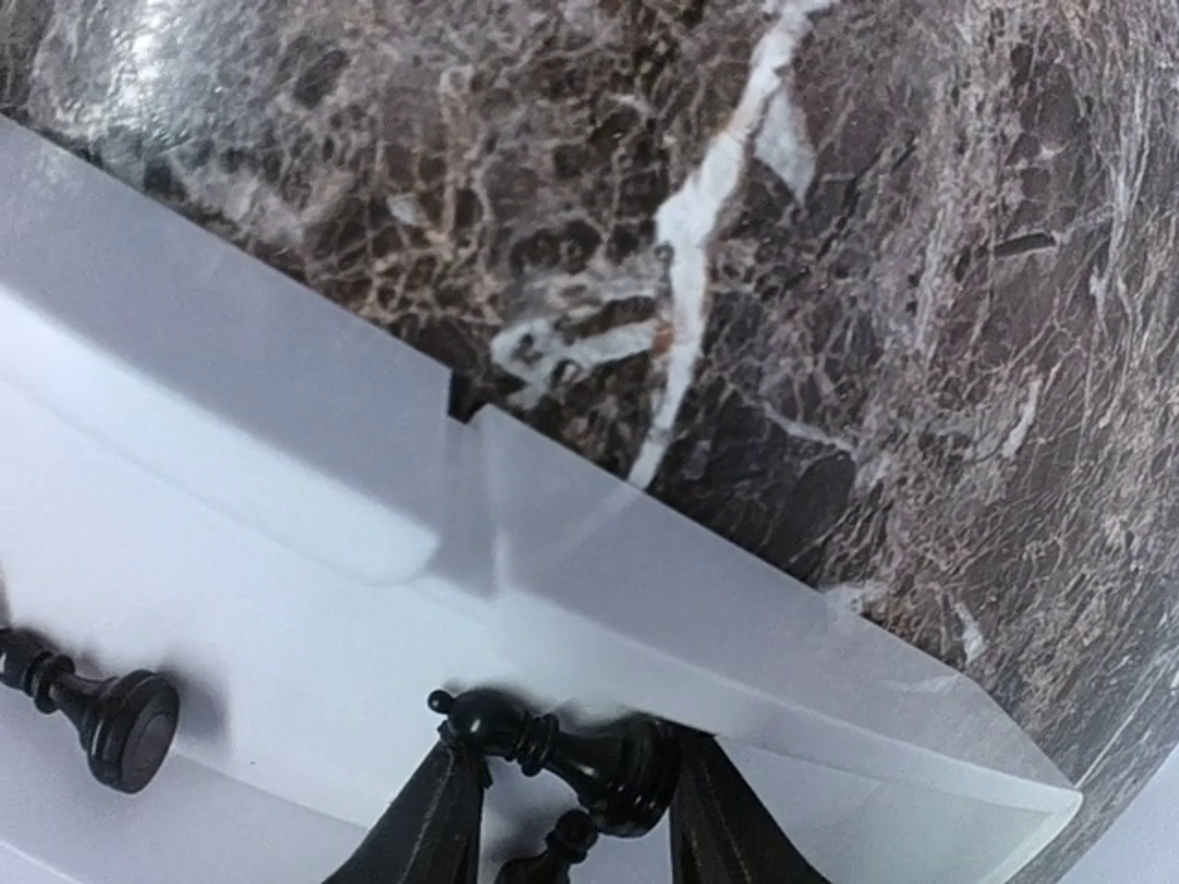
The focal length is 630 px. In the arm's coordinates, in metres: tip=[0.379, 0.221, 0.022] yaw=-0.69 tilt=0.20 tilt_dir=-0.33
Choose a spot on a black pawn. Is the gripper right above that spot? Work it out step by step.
Black pawn: at (571, 838)
Going straight down, the gripper lands at: (574, 763)
Offset right in the picture ≈ -0.001 m
Offset up in the picture ≈ -0.021 m
Picture right, in the arm's axes = (cos(yaw), sin(yaw)) = (cos(-0.69), sin(-0.69)) = (0.771, -0.637)
Picture up, in the arm's axes = (-sin(yaw), cos(yaw)) = (0.637, 0.771)
Move = offset right * picture right + offset up * picture up = -0.001 * (0.771, -0.637) + (-0.021) * (0.637, 0.771) = (-0.014, -0.016) m
Goal = tip + move = (0.379, 0.221) + (-0.014, -0.016) = (0.365, 0.205) m
Length of the move = sqrt((-0.014)^2 + (-0.016)^2) = 0.021 m
Lined up (within 0.02 m)? 0.021 >= 0.02, so no
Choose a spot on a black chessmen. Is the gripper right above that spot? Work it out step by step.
Black chessmen: at (124, 717)
Going straight down, the gripper lands at: (574, 763)
Offset right in the picture ≈ -0.065 m
Offset up in the picture ≈ 0.023 m
Picture right, in the arm's axes = (cos(yaw), sin(yaw)) = (cos(-0.69), sin(-0.69)) = (0.771, -0.637)
Picture up, in the arm's axes = (-sin(yaw), cos(yaw)) = (0.637, 0.771)
Move = offset right * picture right + offset up * picture up = -0.065 * (0.771, -0.637) + 0.023 * (0.637, 0.771) = (-0.035, 0.059) m
Goal = tip + move = (0.379, 0.221) + (-0.035, 0.059) = (0.344, 0.280) m
Length of the move = sqrt((-0.035)^2 + 0.059^2) = 0.069 m
Lined up (within 0.02 m)? 0.069 >= 0.02, so no
